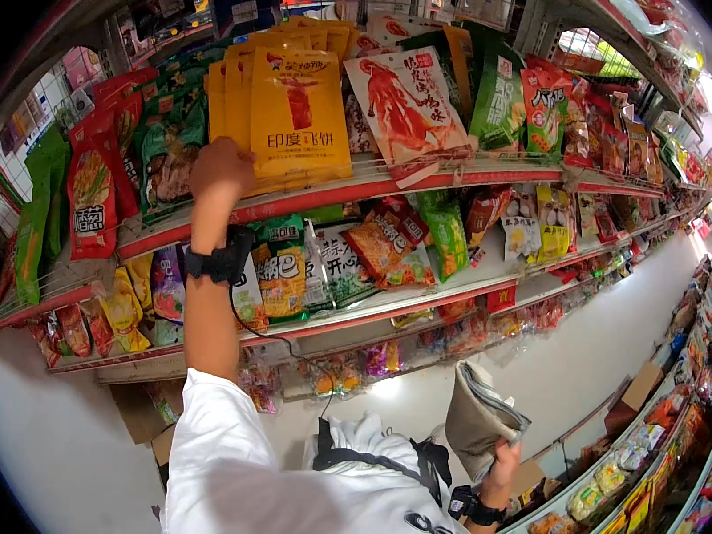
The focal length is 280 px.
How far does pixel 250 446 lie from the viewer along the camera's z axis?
18.3cm

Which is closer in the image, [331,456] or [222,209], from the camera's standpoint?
[222,209]

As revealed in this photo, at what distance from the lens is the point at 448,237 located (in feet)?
1.951

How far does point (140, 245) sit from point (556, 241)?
0.993m

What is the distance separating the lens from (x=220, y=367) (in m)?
0.268

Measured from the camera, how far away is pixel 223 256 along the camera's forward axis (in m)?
0.263

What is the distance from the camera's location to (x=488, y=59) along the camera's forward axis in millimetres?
312

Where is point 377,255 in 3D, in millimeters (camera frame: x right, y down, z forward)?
(47, -26, 619)

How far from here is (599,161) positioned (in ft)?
1.666

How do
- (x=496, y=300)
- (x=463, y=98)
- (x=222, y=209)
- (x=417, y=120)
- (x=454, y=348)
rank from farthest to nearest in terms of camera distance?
(x=454, y=348), (x=496, y=300), (x=463, y=98), (x=417, y=120), (x=222, y=209)

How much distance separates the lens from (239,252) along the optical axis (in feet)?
1.014

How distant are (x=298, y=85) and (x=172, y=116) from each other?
22.7 cm

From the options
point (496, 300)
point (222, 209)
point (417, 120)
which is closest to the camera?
point (222, 209)

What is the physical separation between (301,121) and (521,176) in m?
0.410

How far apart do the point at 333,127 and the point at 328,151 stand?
4.3 cm

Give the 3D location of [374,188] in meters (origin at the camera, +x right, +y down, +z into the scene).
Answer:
(0.026, -0.114, 0.385)

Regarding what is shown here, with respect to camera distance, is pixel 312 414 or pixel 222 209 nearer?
pixel 222 209

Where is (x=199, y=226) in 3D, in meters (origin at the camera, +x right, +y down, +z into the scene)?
(-0.157, -0.041, 0.242)

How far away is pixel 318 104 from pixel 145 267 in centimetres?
48.6

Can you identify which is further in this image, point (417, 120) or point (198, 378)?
point (417, 120)

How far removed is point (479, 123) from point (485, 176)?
0.095 metres

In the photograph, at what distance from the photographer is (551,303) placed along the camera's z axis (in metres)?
1.288

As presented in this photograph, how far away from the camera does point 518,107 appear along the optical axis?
14.29 inches
